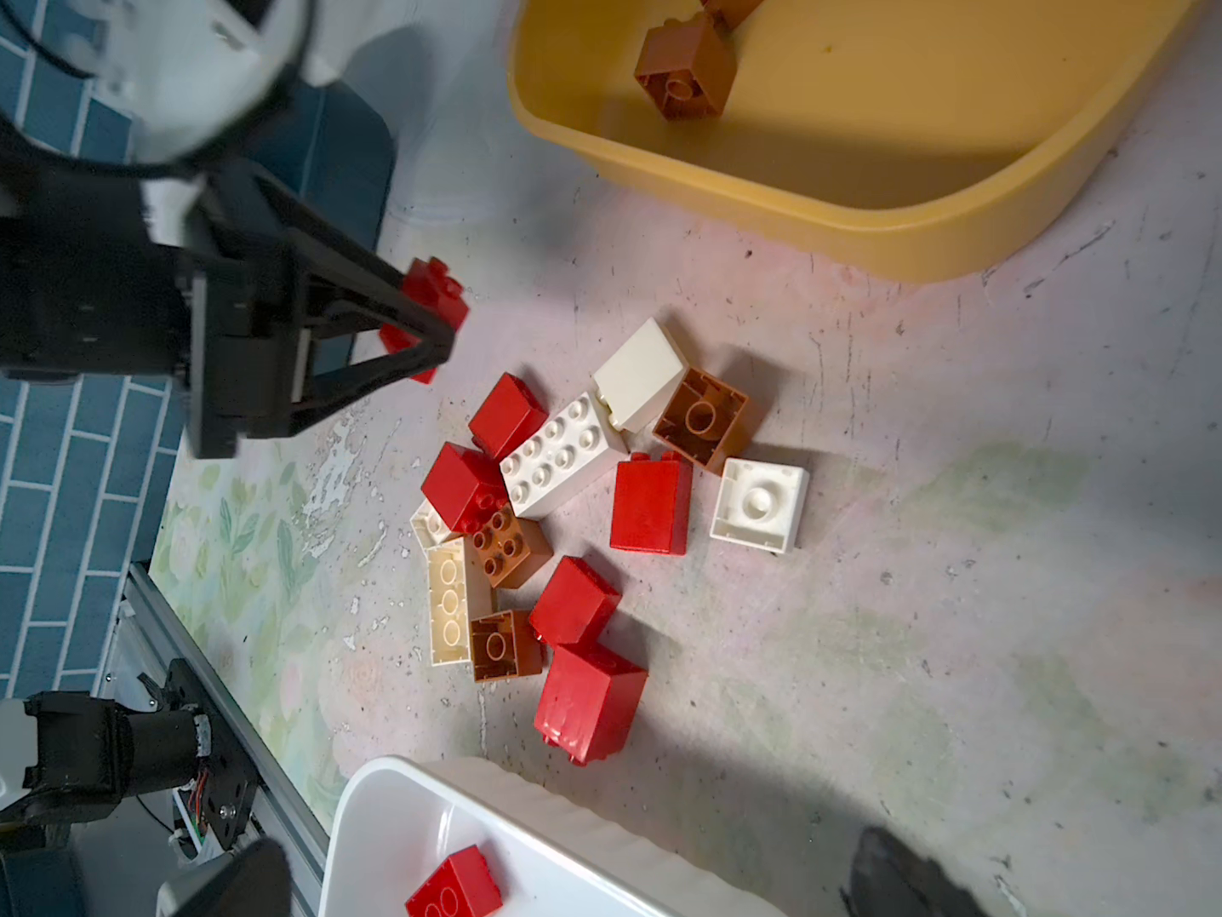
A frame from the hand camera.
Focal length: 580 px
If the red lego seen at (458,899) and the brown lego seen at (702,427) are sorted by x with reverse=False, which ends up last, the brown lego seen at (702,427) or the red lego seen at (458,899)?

the brown lego

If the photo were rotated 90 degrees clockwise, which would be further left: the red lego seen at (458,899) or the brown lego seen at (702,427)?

the red lego

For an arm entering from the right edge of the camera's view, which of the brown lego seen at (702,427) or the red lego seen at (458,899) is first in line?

the brown lego

